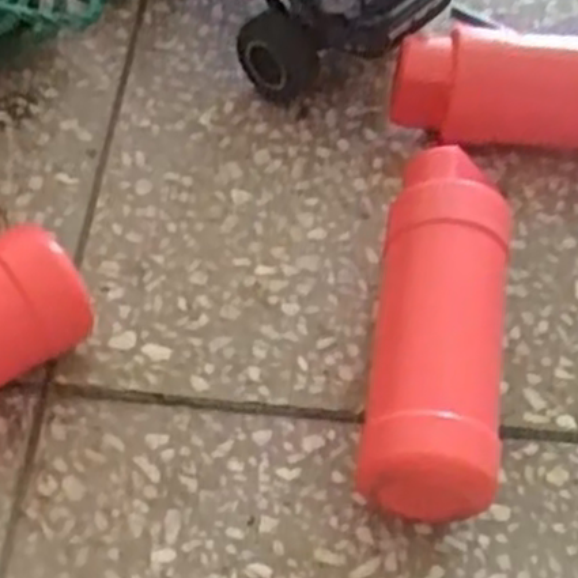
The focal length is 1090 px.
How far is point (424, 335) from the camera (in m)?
0.429
